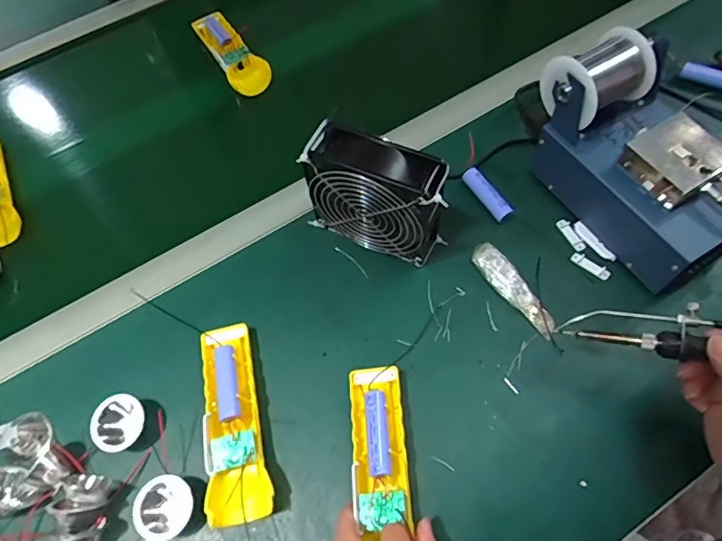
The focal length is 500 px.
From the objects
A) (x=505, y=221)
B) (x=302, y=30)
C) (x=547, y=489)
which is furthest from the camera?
(x=302, y=30)

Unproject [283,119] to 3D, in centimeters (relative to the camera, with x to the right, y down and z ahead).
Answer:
(-21.6, -42.2, 139.3)

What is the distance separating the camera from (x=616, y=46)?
1.353 ft

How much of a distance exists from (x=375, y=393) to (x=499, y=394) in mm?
110

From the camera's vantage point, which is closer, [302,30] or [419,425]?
[419,425]

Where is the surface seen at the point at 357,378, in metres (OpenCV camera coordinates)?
(-0.003, 0.094, 0.436)

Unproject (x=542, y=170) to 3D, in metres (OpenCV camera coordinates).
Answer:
(0.183, -0.101, 0.503)

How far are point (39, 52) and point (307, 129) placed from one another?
793 mm

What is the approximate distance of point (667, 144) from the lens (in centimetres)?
40.5

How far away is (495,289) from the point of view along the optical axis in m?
0.471

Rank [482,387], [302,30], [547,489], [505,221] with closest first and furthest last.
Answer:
[547,489] → [482,387] → [505,221] → [302,30]

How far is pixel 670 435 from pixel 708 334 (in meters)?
0.105

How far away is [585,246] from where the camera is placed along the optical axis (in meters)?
0.484

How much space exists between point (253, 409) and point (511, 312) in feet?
0.814

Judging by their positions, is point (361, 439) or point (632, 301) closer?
point (361, 439)

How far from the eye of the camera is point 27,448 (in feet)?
1.426

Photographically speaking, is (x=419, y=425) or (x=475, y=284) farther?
(x=475, y=284)

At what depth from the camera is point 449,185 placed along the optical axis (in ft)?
1.740

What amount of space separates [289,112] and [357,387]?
1.116 m

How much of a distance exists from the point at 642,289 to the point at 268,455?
0.365 metres

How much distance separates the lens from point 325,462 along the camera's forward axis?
1.387ft

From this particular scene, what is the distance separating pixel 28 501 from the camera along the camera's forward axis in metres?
0.404

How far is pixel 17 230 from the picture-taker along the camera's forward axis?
1.757 feet
